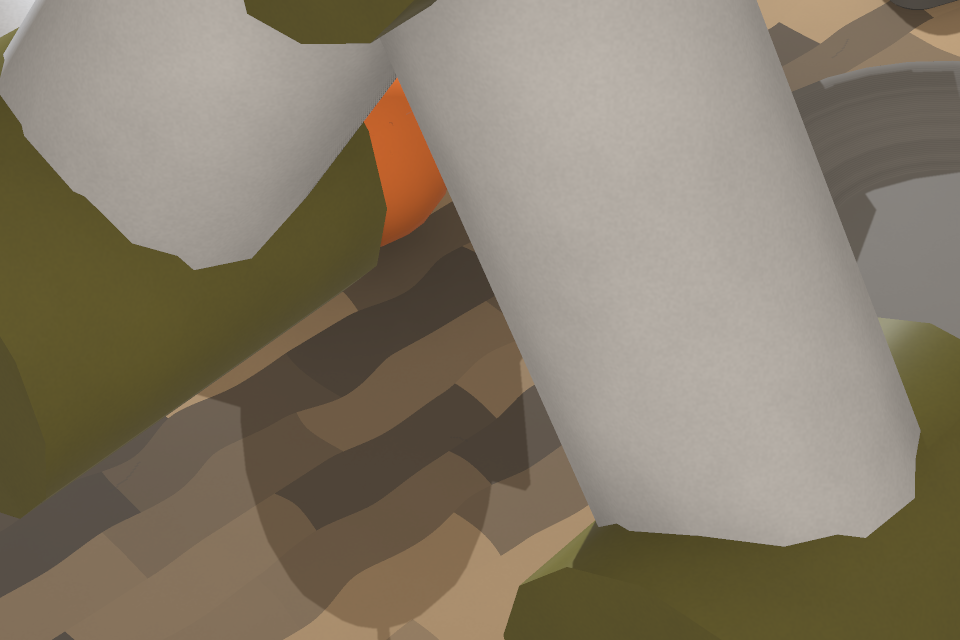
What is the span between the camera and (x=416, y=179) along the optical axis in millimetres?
595

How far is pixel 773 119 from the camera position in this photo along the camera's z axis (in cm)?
35.4

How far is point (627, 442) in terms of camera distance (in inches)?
14.40

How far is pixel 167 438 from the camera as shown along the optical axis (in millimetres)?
570

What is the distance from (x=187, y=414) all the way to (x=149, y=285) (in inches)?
7.59

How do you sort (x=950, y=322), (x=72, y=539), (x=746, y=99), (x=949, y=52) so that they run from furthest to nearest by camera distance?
(x=949, y=52) → (x=950, y=322) → (x=72, y=539) → (x=746, y=99)

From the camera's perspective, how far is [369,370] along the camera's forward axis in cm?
58.8

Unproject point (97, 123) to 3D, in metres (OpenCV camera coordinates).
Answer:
(-0.067, -0.034, 0.373)

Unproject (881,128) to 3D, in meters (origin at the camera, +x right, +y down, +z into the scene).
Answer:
(0.121, -0.058, 0.645)

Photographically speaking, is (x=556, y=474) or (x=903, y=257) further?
(x=903, y=257)

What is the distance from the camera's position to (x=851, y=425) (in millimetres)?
366

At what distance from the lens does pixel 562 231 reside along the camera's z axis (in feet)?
1.15

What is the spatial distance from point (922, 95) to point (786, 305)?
0.31 m

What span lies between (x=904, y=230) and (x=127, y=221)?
303 mm

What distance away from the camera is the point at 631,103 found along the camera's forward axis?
340mm

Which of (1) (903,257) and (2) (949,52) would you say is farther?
(2) (949,52)

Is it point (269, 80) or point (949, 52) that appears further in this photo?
point (949, 52)

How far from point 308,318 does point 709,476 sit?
0.26 m

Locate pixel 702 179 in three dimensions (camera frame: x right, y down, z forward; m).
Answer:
(0.036, -0.023, 0.346)

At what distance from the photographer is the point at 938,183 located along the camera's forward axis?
637mm

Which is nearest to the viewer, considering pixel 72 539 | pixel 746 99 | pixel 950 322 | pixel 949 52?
pixel 746 99

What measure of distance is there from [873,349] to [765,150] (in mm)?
45

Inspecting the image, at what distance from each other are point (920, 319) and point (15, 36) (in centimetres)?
29.0
